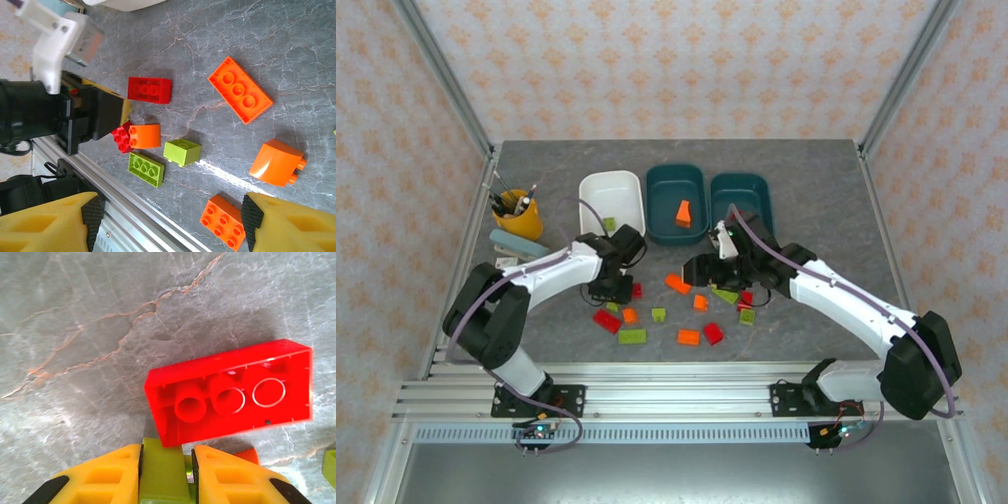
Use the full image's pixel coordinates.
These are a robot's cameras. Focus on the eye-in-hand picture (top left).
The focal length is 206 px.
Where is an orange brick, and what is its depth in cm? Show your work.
Pixel: (221, 220)
Opposite edges: (214, 235), (237, 208)
Span in pixels = sqrt((237 - 214)**2 + (235 - 208)**2) = 35 px
Actual span ~ 3.7 cm
Depth = focal length * actual span / span in pixels = 206 * 3.7 / 35 = 21.8 cm
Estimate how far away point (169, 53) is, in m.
0.269
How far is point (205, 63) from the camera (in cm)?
23.6
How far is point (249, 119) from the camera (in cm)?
19.7
